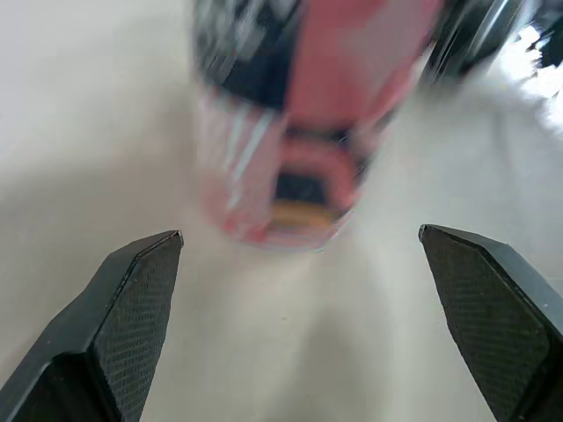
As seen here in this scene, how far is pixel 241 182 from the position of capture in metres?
0.115

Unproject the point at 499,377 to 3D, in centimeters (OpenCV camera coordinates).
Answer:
(4.3, 3.3, 6.8)

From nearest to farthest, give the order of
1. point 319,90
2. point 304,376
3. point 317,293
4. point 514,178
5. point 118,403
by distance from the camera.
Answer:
point 118,403 → point 319,90 → point 304,376 → point 317,293 → point 514,178

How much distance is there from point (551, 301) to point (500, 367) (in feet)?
0.056

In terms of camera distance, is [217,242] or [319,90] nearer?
[319,90]

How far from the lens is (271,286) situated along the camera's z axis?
0.130 meters

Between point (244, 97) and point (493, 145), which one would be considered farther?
point (493, 145)

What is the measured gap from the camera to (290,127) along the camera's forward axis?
9.1 cm

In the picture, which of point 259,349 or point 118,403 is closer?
point 118,403

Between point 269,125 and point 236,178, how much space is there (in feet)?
0.090

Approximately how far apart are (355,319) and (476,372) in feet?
0.176

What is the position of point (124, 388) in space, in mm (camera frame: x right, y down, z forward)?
(-29, 33, 63)

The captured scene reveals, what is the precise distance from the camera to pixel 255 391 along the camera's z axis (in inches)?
4.09

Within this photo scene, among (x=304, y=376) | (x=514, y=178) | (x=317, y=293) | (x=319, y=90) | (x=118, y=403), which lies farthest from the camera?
(x=514, y=178)

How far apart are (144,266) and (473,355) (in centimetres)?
7.5

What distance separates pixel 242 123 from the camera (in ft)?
0.315

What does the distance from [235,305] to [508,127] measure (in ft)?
0.797

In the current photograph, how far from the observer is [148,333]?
0.074 metres

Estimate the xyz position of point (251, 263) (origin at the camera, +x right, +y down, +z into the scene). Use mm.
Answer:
(-12, 20, 134)

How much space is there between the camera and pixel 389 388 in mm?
110

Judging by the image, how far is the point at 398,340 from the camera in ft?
0.398

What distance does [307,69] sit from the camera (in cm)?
7.9

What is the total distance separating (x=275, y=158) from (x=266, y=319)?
0.187 ft
